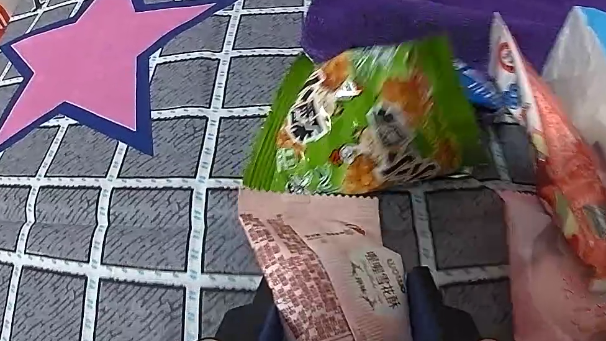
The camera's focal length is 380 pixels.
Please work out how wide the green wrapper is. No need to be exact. From the image, the width of the green wrapper is estimated at 5 cm.
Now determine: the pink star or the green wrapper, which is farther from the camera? In terms of distance to the camera, between the pink star and the green wrapper the larger belongs to the pink star.
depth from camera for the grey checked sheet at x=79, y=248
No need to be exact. The range from the camera to the grey checked sheet is 12 cm.
